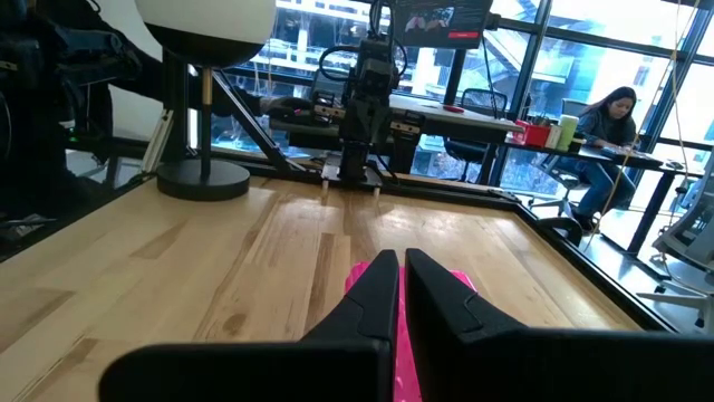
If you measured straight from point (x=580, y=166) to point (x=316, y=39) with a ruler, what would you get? About 2.44 meters
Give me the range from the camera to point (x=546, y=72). About 3.45 meters
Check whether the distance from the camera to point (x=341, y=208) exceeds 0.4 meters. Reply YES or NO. YES
